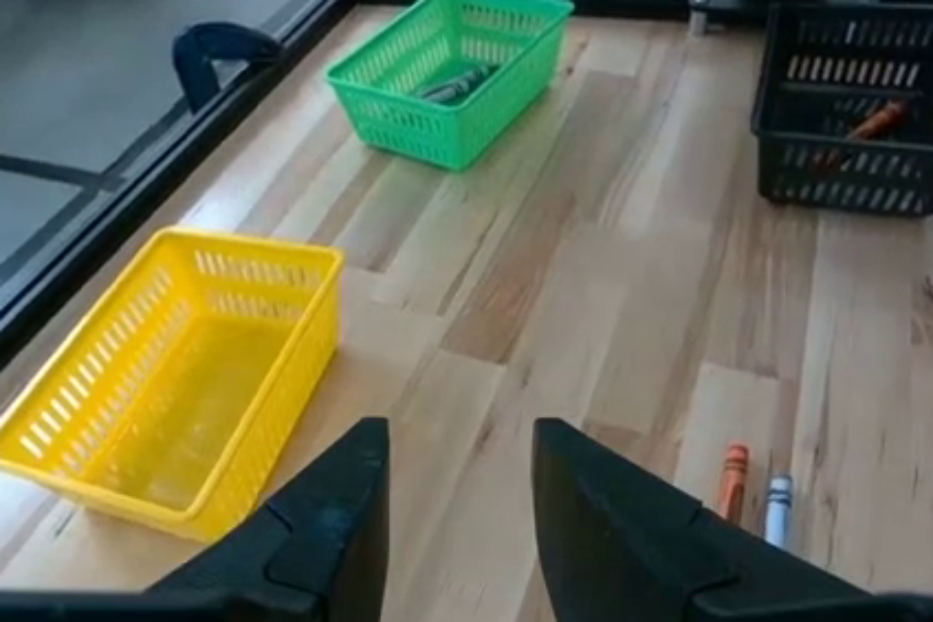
**Give the sideways, vertical and forward/back distances from the fingertips to the grey-white crayon at (782, 486). A rough figure will do. Say it as you would aloud.**
Fourteen centimetres right; ten centimetres down; fifteen centimetres forward.

**How big is the sideways gap from the hand to the yellow bin at (146, 425), and which way? A rough figure will do. Say it as you would aloud.**
Fourteen centimetres left.

**What's the approach distance from the fingertips to the yellow bin at (146, 425)? A rough figure will do. Say it as you would aloud.**
Twenty-three centimetres.

